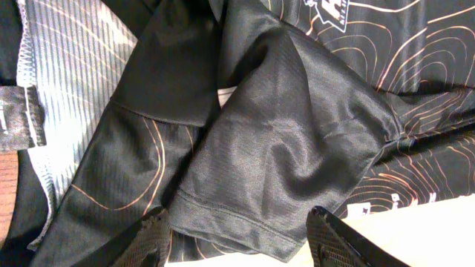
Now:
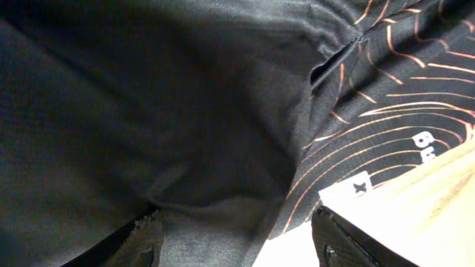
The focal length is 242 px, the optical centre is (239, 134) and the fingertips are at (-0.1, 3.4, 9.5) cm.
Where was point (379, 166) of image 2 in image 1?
[375, 202]
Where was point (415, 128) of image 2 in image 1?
[393, 190]
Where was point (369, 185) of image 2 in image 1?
[368, 210]
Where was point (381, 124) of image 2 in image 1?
[382, 182]
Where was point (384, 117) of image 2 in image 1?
[384, 179]
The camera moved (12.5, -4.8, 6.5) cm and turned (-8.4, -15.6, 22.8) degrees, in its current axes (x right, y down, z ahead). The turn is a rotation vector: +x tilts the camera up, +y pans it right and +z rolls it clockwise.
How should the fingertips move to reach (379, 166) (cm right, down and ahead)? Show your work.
In image 1: (375, 202)
Lens distortion: small
With the camera's turn undone = (375, 202) rotated by (8.4, 15.6, -22.8) degrees = (489, 92)
Shift in x = 489 - 379 = 110 px
Pixels from centre = 489 - 239 = 250 px
Depth = (focal length * move right - pixels from centre * move ahead) / shift = (242 * 12.5 - 250 * 6.5) / 110 = (3025 - 1625) / 110 = 1400 / 110 = 12.7 cm
Right of the camera = (x - centre x) * depth / focal length = (379 - 239) * 12.7 / 242 = 7.3 cm
Down from the camera = (y - centre y) * depth / focal length = (166 - 134) * 12.7 / 242 = 1.7 cm
Offset = (right, down, depth) - fingertips = (7.3, 1.7, 12.7) - (-0.1, 3.4, 9.5) = (7.4, -1.7, 3.2) cm
Would the fingertips close on that exact spot? no
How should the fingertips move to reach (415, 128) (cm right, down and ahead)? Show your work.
In image 1: (393, 190)
Lens distortion: small
With the camera's turn undone = (393, 190) rotated by (8.4, 15.6, -22.8) degrees = (512, 69)
Shift in x = 512 - 415 = 97 px
Pixels from centre = 512 - 239 = 273 px
Depth = (focal length * move right - pixels from centre * move ahead) / shift = (242 * 12.5 - 273 * 6.5) / 97 = (3025 - 1774.5) / 97 = 1250.5 / 97 = 12.9 cm
Right of the camera = (x - centre x) * depth / focal length = (415 - 239) * 12.9 / 242 = 9.4 cm
Down from the camera = (y - centre y) * depth / focal length = (128 - 134) * 12.9 / 242 = -0.3 cm
Offset = (right, down, depth) - fingertips = (9.4, -0.3, 12.9) - (-0.1, 3.4, 9.5) = (9.5, -3.7, 3.4) cm
Would the fingertips close on that exact spot? no
